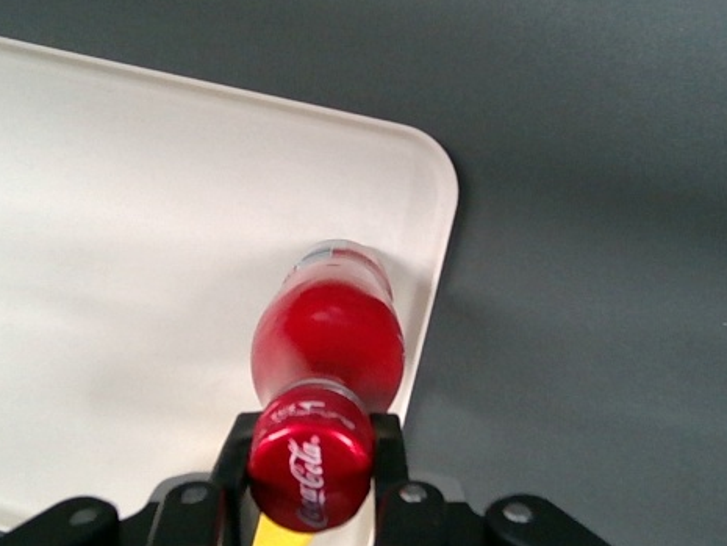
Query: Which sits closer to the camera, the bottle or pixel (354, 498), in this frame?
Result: pixel (354, 498)
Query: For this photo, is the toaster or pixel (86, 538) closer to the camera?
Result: no toaster visible
